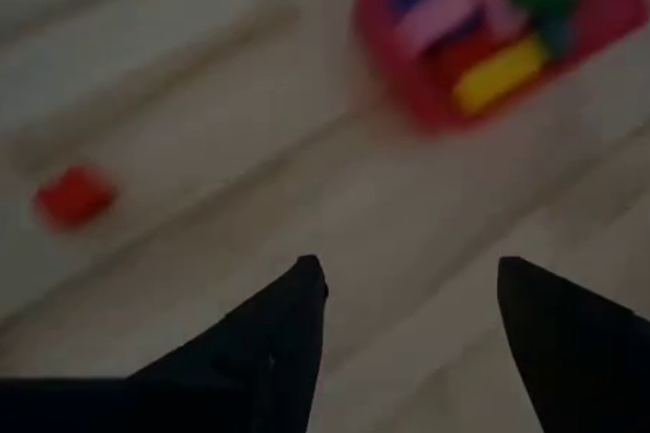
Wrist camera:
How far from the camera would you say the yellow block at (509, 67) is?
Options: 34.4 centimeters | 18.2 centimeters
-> 34.4 centimeters
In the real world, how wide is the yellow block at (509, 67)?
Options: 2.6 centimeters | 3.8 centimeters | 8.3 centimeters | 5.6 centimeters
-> 2.6 centimeters
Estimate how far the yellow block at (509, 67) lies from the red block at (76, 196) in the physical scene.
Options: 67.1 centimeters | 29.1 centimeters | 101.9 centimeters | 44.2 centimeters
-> 29.1 centimeters
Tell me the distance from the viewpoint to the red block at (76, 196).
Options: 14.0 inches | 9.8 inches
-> 9.8 inches
